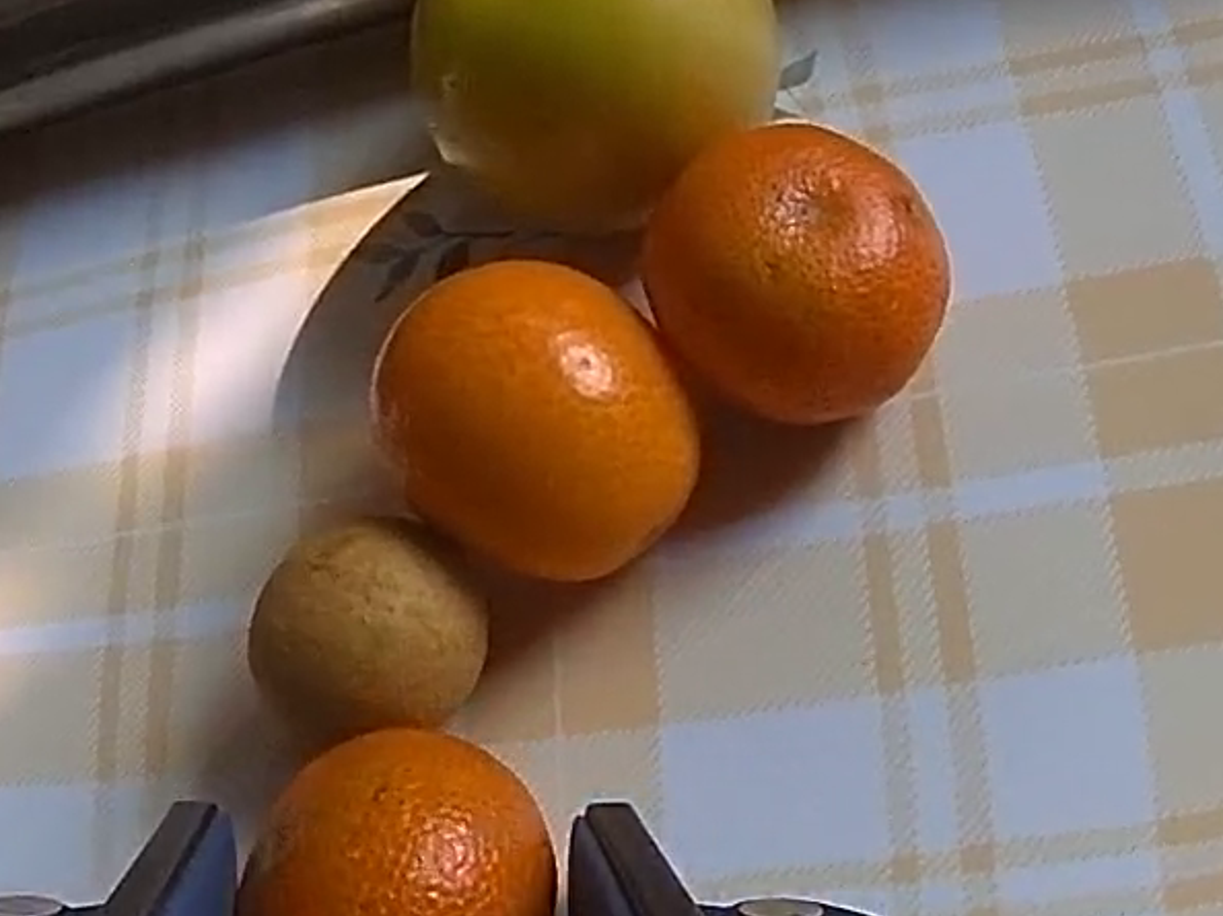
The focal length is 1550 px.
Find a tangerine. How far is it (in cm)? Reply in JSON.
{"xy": [536, 423], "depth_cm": 16.8}
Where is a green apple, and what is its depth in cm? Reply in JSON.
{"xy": [593, 23], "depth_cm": 17.6}
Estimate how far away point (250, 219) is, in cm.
23.7
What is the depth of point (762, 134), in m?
0.171
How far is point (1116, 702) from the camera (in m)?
0.157
